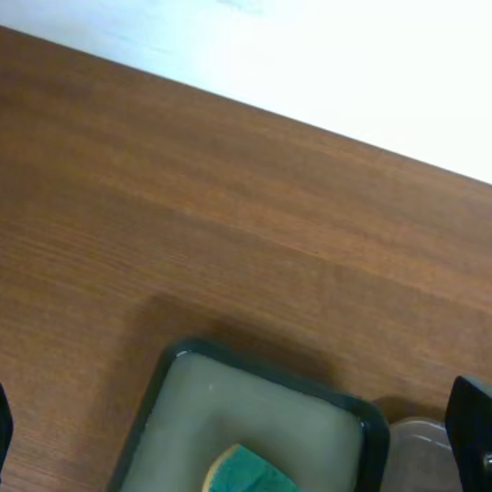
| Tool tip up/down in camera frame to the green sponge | down |
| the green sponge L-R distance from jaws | 0.7 centimetres to the right |
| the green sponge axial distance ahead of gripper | 15.0 centimetres |
